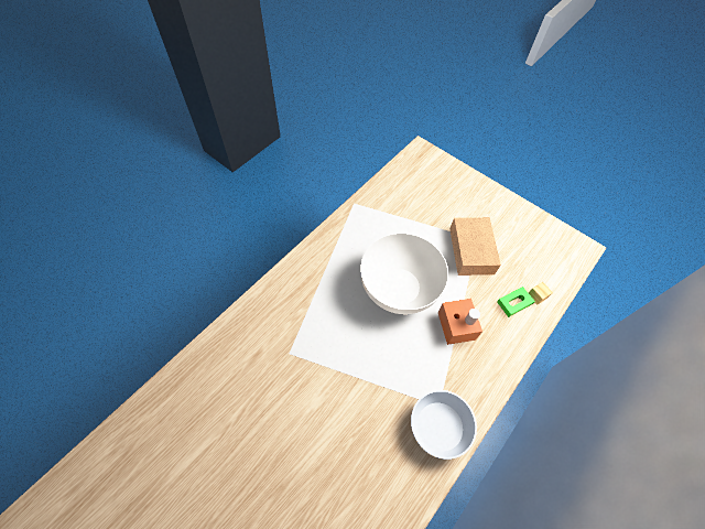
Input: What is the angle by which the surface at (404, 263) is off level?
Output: 35 degrees
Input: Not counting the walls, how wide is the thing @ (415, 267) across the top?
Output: 19.2 cm
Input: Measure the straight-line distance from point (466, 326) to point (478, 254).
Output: 19.6 cm
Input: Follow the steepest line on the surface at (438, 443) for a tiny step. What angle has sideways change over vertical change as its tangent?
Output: 89 degrees
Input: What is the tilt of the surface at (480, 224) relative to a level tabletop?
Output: 0 degrees
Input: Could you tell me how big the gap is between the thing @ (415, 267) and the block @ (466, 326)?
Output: 1.3 cm
